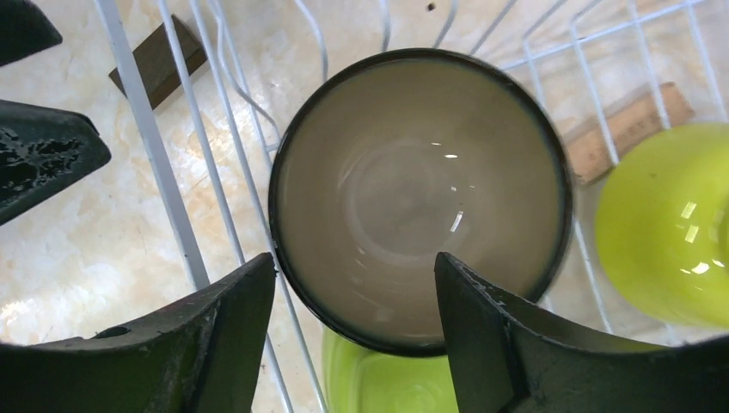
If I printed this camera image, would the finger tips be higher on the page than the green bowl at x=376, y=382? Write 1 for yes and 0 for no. 1
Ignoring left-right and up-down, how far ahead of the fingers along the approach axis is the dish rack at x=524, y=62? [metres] 0.141
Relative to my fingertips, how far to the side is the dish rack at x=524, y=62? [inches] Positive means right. 4.2
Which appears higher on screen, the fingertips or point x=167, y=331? the fingertips
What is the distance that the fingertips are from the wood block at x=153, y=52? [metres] 0.200
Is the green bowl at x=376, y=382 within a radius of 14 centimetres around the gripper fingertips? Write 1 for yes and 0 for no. 1
